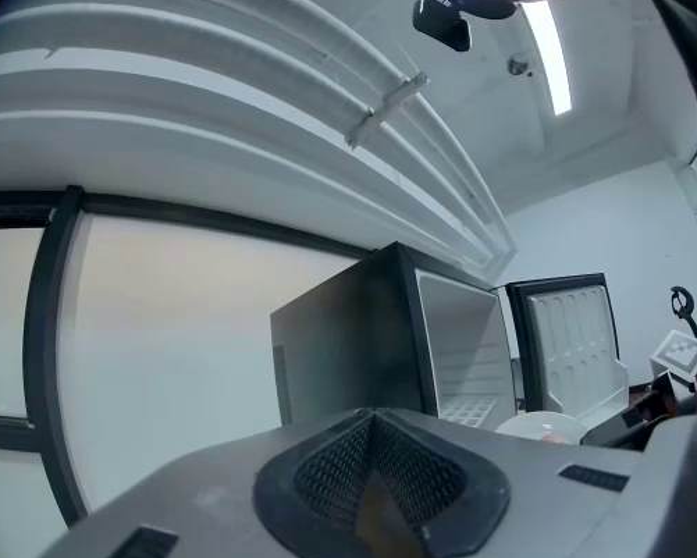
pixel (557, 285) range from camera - 39 cm
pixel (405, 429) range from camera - 7 cm
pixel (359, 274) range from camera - 22 cm
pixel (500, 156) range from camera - 206 cm
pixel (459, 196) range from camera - 135 cm
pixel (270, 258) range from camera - 102 cm
